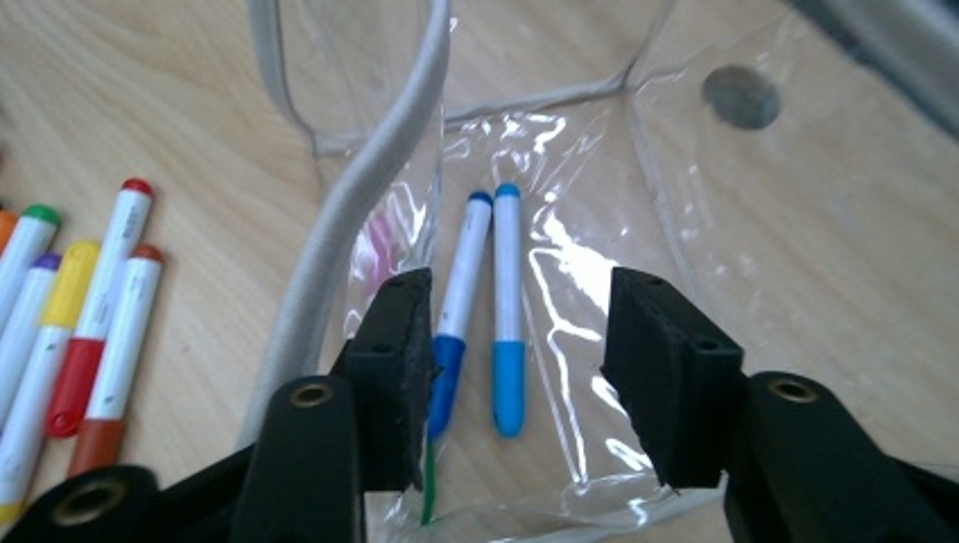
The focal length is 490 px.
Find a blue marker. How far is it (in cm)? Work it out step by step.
Pixel: (460, 288)
Endpoints: (429, 435), (482, 194)
Size in pixels = √((482 - 429)² + (435 - 194)²) = 247 px
Real size ≈ 13.1 cm
Distance = focal length · real size / size in pixels = 490 · 13.1 / 247 = 26.0 cm
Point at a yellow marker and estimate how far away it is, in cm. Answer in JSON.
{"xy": [75, 283], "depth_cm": 24.9}
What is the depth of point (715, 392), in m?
0.073
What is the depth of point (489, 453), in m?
0.251
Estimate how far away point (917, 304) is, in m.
0.286
